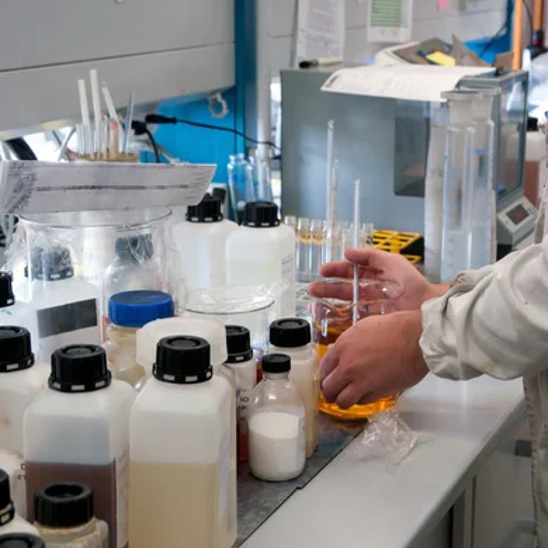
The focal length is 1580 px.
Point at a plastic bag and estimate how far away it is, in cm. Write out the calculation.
Pixel: (387, 439)
Edge pixels: (360, 441), (418, 434)
Apparent size = sqrt((418 - 360)^2 + (441 - 434)^2) = 58 px
True size: about 6.3 cm
Distance from the camera = focal length * true size / apparent size = 1580 * 6.3 / 58 = 171.6 cm
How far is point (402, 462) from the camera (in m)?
1.674
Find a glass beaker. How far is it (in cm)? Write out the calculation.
Pixel: (343, 318)
Edge pixels: (349, 280), (349, 419)
Apparent size = 419 - 280 = 139 px
True size: about 16.7 cm
Distance from the camera = focal length * true size / apparent size = 1580 * 16.7 / 139 = 189.8 cm
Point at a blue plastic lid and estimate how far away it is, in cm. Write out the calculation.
Pixel: (139, 308)
Edge pixels: (108, 311), (172, 304)
Apparent size = sqrt((172 - 108)^2 + (311 - 304)^2) = 64 px
True size: about 6.3 cm
Distance from the camera = focal length * true size / apparent size = 1580 * 6.3 / 64 = 155.5 cm
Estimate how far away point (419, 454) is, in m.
1.698
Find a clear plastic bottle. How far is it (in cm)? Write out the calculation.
Pixel: (242, 380)
Edge pixels: (239, 326), (245, 461)
Apparent size = sqrt((245 - 239)^2 + (461 - 326)^2) = 135 px
True size: about 13.8 cm
Distance from the camera = focal length * true size / apparent size = 1580 * 13.8 / 135 = 161.5 cm
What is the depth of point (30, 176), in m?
1.603
